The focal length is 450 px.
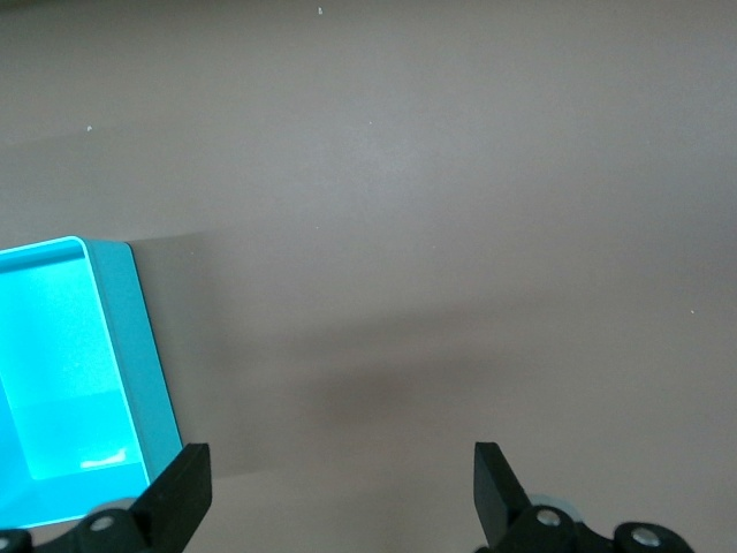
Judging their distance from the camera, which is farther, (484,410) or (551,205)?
(484,410)

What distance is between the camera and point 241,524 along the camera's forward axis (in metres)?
0.630

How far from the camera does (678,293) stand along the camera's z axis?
1.856ft

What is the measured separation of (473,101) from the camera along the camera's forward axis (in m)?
0.540

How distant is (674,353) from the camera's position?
1.893 feet

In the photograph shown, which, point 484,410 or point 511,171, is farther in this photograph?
point 484,410

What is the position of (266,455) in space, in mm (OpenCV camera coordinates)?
(-145, 240, 613)

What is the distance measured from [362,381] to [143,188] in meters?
0.377

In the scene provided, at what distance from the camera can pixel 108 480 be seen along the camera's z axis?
23.44 inches

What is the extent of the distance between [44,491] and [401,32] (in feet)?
2.480

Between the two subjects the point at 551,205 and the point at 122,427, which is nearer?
the point at 551,205

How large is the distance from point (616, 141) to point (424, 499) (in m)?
0.531

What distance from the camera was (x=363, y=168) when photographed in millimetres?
554

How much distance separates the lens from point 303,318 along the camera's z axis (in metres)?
0.584

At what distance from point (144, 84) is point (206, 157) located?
4.53 inches

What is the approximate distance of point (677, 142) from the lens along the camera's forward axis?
54.0 cm

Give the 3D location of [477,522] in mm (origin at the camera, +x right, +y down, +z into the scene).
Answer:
(147, 337, 620)

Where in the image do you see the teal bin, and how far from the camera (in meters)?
(147,364), 0.562 meters
